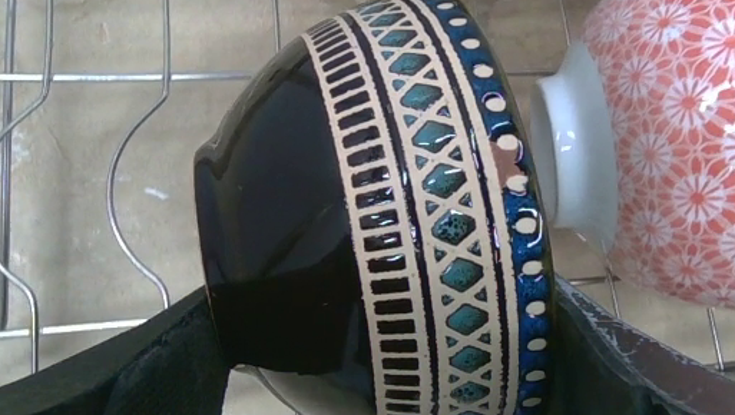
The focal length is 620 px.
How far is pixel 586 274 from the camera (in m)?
0.27

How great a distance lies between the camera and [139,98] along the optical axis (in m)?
0.26

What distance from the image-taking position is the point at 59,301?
244 mm

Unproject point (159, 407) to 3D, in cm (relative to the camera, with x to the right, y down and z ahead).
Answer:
(-3.4, 3.3, 10.6)

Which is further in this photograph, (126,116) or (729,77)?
(126,116)

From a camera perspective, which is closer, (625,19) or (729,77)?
(729,77)

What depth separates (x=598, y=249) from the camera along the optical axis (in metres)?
0.19

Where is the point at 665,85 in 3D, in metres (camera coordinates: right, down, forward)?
(0.075, -0.031, 0.146)

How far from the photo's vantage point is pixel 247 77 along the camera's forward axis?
0.886 ft

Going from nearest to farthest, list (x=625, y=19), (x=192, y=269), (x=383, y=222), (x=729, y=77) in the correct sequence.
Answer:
(x=383, y=222)
(x=729, y=77)
(x=625, y=19)
(x=192, y=269)

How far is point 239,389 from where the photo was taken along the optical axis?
0.800 ft

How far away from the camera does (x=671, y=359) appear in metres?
0.09

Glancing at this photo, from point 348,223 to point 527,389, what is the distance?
4.5 centimetres

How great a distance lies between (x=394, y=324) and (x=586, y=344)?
3.3 centimetres

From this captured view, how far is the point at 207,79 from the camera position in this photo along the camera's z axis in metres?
0.27

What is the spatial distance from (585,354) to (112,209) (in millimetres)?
201

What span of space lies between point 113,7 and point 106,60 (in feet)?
0.08

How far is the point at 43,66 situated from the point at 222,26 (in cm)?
7.3

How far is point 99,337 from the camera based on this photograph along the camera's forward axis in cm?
24.3

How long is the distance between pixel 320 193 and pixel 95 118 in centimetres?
18.8

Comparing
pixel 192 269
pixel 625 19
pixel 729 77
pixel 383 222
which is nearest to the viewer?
pixel 383 222

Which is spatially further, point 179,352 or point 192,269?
point 192,269

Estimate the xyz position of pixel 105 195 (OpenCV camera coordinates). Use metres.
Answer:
(-0.103, -0.005, 0.253)
